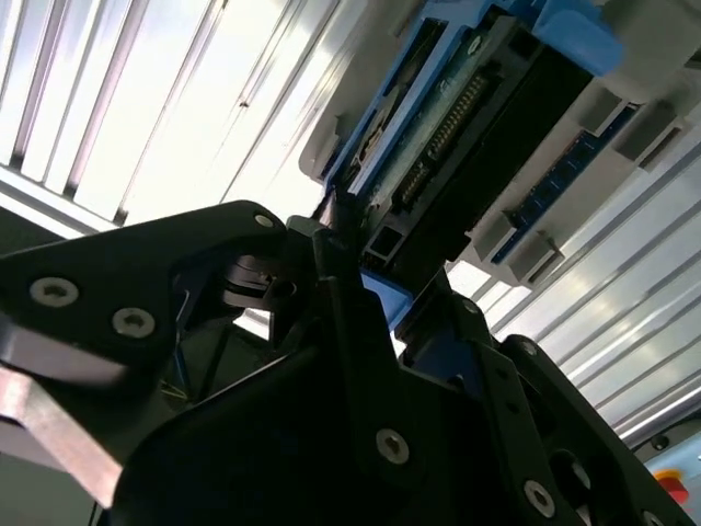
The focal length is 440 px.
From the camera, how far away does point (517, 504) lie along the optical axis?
68 millimetres

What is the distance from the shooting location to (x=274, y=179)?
12.64 inches

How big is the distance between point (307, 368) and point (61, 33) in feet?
0.998

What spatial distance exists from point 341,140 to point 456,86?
0.180 metres

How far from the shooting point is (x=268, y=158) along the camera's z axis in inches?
12.33

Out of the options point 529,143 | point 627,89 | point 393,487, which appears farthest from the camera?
point 627,89

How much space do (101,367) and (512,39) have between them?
10.8cm

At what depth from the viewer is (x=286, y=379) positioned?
0.078 meters

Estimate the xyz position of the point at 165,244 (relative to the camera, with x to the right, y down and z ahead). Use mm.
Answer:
(-38, -3, 89)

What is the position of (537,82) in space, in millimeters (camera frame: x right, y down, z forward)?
(44, -42, 101)

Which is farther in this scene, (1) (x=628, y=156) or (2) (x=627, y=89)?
(1) (x=628, y=156)

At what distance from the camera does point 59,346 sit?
6.2cm

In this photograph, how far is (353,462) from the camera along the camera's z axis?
6.4 cm

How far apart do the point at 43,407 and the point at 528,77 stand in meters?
0.116

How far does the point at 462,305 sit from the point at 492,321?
0.919ft

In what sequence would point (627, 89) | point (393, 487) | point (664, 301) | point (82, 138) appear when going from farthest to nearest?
point (664, 301)
point (82, 138)
point (627, 89)
point (393, 487)

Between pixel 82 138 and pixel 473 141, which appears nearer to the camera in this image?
pixel 473 141

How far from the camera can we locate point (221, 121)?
0.299 metres

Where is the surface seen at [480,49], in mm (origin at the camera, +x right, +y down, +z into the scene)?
(34, -54, 110)

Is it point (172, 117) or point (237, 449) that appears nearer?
point (237, 449)

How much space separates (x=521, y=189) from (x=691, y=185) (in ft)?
0.426

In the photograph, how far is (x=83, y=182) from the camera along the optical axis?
1.063 feet

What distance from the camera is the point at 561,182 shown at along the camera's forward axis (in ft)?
0.953
